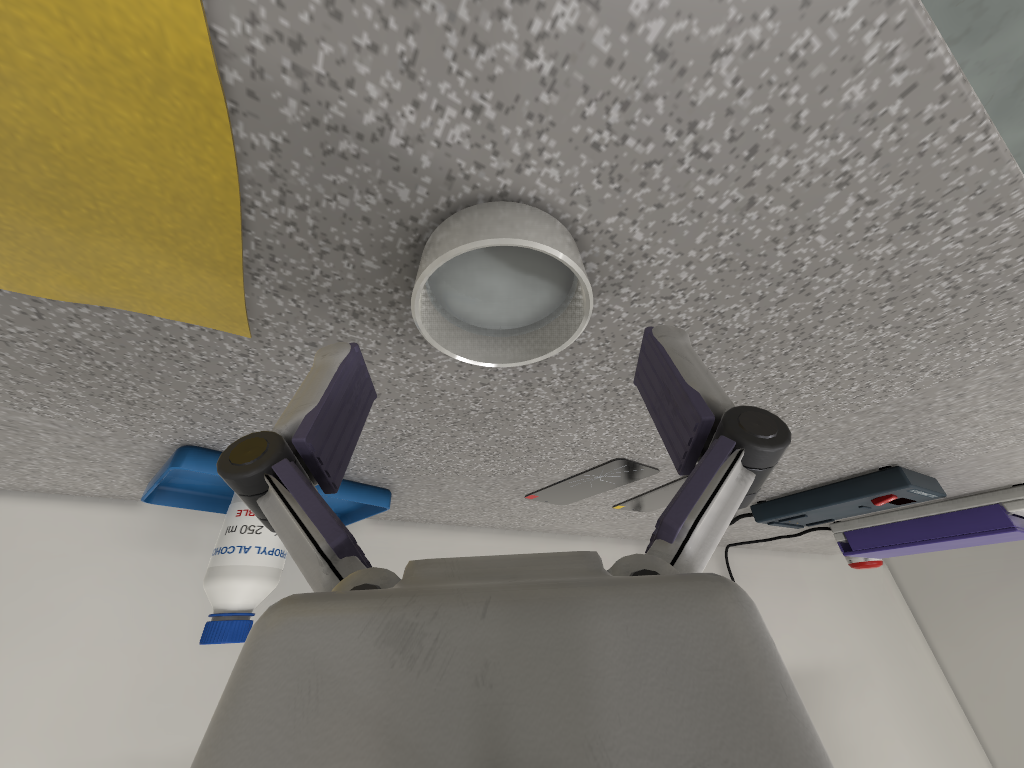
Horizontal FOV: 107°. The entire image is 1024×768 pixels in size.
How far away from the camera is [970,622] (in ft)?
3.56

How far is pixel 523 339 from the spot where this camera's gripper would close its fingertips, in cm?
6.2

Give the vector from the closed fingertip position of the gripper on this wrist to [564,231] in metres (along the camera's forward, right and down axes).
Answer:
(0.014, 0.024, -0.052)

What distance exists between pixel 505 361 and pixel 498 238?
0.07 metres

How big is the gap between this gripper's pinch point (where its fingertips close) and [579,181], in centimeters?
7.4

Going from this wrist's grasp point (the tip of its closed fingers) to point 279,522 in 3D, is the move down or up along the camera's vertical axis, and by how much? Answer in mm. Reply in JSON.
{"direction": "down", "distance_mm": 39}

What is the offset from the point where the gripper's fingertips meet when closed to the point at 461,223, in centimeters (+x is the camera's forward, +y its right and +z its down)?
(0.4, -1.5, -5.1)

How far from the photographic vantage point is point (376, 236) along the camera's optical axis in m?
0.16

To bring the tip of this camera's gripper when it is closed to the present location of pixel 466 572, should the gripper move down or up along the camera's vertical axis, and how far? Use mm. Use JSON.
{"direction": "down", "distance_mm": 38}

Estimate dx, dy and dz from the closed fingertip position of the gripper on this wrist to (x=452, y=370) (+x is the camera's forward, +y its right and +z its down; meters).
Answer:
(0.106, -0.035, 0.000)

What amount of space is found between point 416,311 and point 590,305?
72mm

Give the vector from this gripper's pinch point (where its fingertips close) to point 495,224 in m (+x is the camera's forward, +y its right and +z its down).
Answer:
(-0.002, -0.003, -0.048)

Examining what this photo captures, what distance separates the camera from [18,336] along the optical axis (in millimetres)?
199

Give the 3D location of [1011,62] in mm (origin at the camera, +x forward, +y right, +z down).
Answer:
(876, 1155, -744)

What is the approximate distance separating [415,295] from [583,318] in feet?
0.23

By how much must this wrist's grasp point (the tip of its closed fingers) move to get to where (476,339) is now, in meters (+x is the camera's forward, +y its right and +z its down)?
(0.058, -0.015, -0.015)

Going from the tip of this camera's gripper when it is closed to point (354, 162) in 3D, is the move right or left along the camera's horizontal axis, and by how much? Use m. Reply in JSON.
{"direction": "left", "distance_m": 0.052}

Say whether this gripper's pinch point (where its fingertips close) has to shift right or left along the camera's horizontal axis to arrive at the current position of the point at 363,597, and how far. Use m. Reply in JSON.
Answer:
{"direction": "left", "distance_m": 0.018}

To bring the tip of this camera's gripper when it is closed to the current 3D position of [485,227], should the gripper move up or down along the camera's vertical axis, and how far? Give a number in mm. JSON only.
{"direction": "up", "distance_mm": 47}

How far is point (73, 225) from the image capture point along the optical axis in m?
0.15
